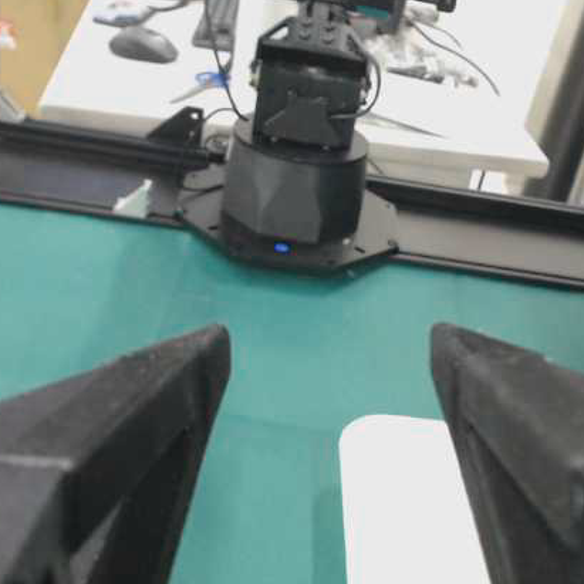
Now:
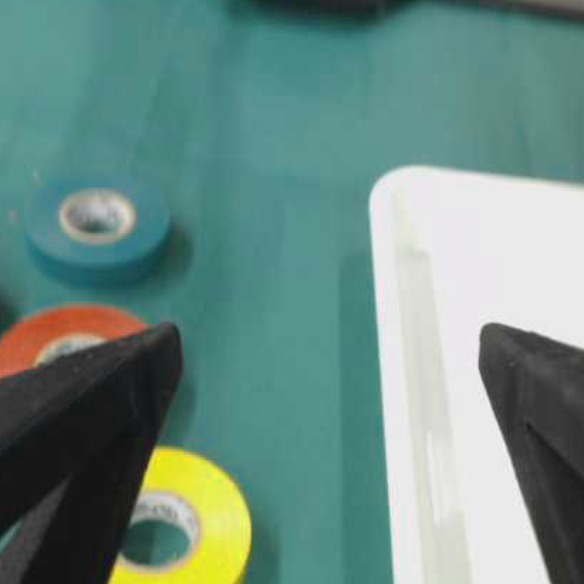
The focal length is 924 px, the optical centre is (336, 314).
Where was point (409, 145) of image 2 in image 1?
[374, 393]
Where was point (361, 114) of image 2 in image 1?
[332, 366]
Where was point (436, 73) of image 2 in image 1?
[398, 329]
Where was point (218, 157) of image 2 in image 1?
hidden
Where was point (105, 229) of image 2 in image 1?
hidden
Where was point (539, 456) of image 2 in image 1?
on the gripper
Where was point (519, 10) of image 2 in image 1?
[470, 273]
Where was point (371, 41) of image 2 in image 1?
[341, 302]
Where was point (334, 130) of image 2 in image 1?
[308, 380]
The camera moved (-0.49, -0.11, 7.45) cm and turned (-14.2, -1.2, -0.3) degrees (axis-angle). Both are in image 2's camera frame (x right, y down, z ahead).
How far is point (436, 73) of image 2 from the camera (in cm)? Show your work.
In image 1: (398, 329)
Lens distortion: small
Without the rotation = (398, 329) rotated by (14.2, 1.2, 0.3) degrees = (420, 96)
Parallax in y = 96 − 73 = 23 px
Pixels from centre = 96 − 314 = -218 px
Depth = (focal length × move down − pixels from centre × move ahead) ÷ parallax = (924 × (-0.11) − (-218) × 7.45) ÷ 23 = (-101.64 − (-1624.1)) ÷ 23 = 1522.46 ÷ 23 = 66.2 cm
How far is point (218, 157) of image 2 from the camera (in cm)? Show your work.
In image 1: hidden, so can't triangulate
Estimated depth ≈ 54.2 cm
